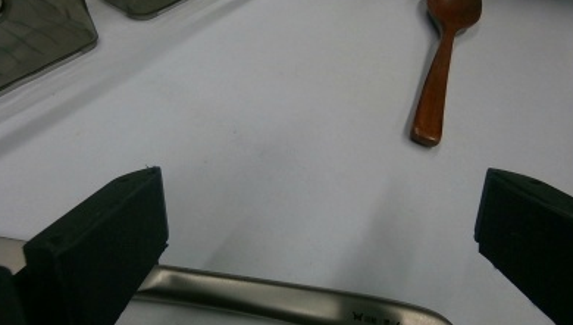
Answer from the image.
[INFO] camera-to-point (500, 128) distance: 18.3 centimetres.
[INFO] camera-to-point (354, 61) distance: 20.1 centimetres.
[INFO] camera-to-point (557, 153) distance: 17.7 centimetres.
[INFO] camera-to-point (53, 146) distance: 13.9 centimetres.
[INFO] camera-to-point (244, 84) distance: 17.6 centimetres.
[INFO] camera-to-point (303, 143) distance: 15.7 centimetres.
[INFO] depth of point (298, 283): 11.9 centimetres.
